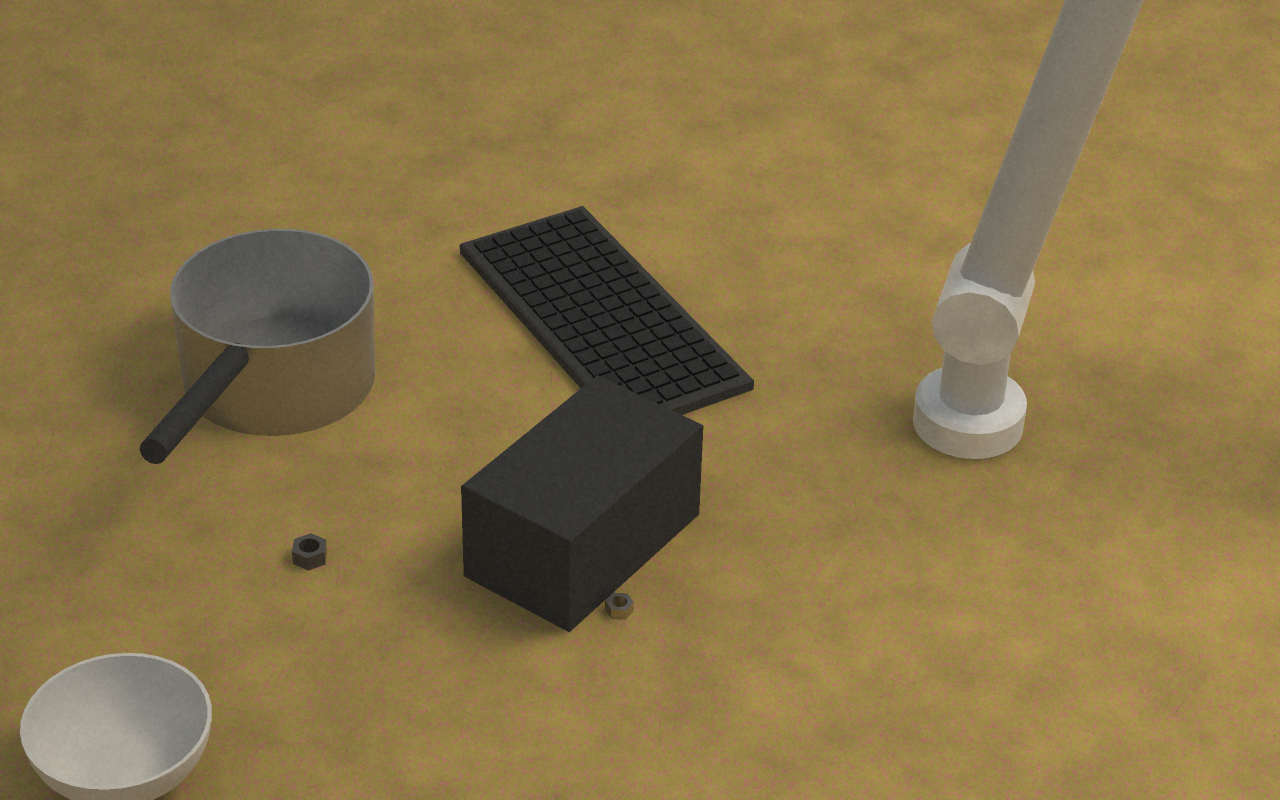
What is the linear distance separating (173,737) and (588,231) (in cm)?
70.4

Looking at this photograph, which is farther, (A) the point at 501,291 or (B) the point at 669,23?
(B) the point at 669,23

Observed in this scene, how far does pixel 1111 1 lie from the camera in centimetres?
190.0

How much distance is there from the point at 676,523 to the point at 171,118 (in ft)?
2.560

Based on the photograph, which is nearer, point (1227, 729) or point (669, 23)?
point (1227, 729)

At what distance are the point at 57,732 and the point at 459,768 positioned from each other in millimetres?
292

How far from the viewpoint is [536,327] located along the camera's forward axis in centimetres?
228.5

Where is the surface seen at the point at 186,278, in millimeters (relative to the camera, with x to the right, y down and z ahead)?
(-387, -104, 2214)

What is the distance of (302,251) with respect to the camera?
2261 mm

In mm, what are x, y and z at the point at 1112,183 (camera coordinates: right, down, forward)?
(456, -209, 2505)

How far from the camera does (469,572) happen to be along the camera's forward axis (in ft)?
6.702

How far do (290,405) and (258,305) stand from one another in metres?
0.163

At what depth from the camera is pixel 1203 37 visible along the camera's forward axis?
8.935ft

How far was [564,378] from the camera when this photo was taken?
2.251 m

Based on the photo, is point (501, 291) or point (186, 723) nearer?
point (186, 723)

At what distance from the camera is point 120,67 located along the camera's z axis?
263.2 cm

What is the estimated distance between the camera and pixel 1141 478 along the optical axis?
2.162m
